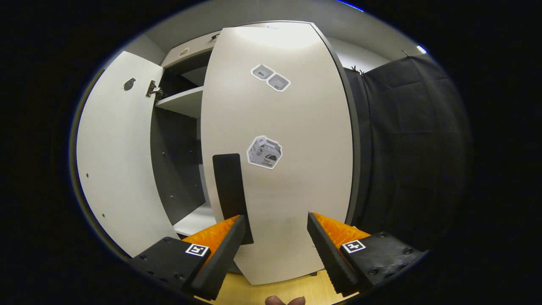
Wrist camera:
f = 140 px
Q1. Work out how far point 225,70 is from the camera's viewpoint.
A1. Approx. 19.7cm

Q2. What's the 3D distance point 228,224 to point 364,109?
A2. Approx. 119.7cm

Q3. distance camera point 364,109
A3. Approx. 85.4cm

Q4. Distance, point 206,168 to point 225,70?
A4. Approx. 20.9cm

